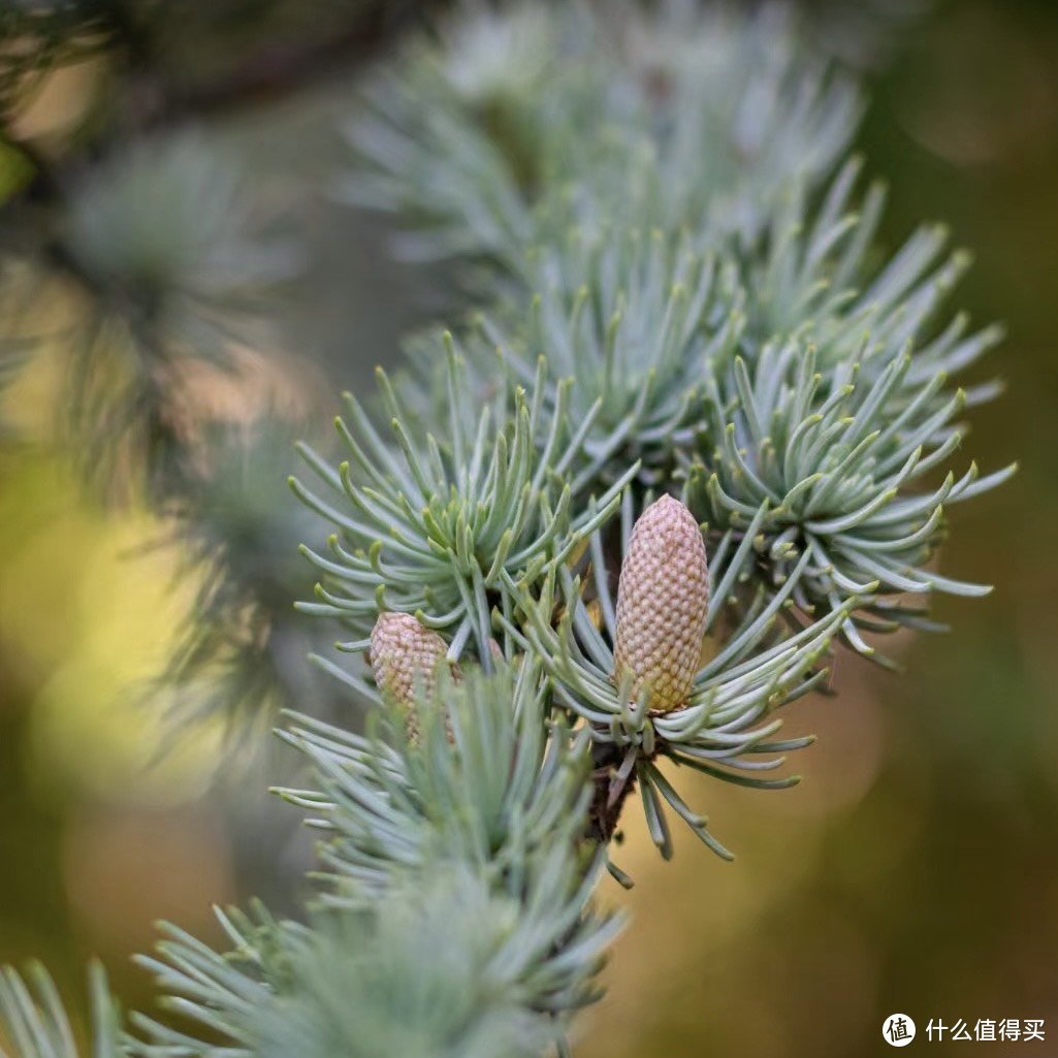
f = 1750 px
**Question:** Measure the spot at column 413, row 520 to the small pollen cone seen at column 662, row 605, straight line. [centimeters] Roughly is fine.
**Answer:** 4

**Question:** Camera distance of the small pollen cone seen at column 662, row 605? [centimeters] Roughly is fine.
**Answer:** 21

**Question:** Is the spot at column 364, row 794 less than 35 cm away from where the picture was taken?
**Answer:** Yes

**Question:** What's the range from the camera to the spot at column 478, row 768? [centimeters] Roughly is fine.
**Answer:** 20

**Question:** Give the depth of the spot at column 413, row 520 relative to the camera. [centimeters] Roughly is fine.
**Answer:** 23

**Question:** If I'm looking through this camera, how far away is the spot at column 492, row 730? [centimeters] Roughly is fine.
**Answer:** 20

